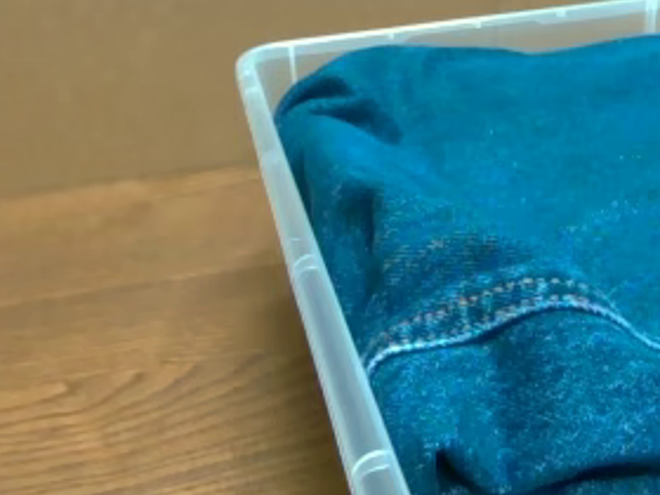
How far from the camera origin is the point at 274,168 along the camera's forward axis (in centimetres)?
28.5

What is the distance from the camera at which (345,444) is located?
0.536 ft

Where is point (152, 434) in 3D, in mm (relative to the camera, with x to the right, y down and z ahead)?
(-83, 88, 356)

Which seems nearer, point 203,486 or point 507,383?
point 507,383

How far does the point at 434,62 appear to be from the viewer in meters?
0.372

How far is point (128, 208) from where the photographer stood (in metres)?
0.569

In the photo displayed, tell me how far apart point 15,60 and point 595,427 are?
1.724ft

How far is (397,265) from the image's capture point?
199mm

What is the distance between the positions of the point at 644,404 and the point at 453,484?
0.041 m

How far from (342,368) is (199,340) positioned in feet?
0.821

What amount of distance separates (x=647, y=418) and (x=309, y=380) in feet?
0.796

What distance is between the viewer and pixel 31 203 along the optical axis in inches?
23.05

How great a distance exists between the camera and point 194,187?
1.936 ft

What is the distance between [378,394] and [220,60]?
459 millimetres

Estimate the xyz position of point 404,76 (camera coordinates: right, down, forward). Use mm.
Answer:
(35, -81, 362)

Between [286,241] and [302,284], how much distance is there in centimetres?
2.6

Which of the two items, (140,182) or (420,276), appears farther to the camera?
(140,182)

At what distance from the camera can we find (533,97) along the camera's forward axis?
0.347m

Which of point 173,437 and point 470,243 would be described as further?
point 173,437

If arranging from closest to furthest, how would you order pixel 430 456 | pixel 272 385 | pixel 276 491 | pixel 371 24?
pixel 430 456, pixel 276 491, pixel 272 385, pixel 371 24

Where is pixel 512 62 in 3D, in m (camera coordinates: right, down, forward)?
(0.089, -0.090, 0.376)

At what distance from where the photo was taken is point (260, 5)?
1.870ft

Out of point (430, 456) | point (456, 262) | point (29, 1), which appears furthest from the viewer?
point (29, 1)
